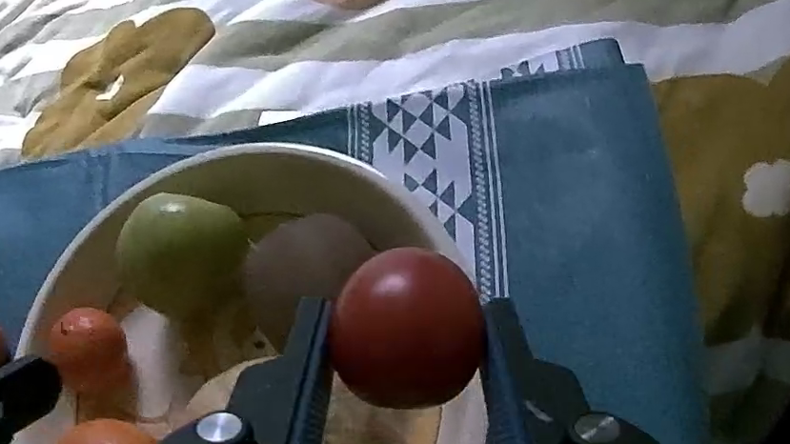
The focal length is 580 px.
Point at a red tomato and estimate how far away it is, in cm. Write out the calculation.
Position in the image: (408, 324)
Endpoints: (406, 248), (406, 408)
Size in pixels = 408 - 248 = 160 px
Physical size ≈ 3.1 cm
Distance from the camera = focal length · physical size / size in pixels = 580 · 3.1 / 160 = 11.2 cm
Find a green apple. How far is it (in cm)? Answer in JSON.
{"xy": [180, 251], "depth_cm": 20.3}
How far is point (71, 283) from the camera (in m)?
0.230
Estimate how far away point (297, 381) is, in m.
0.091
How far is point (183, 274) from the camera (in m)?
0.203
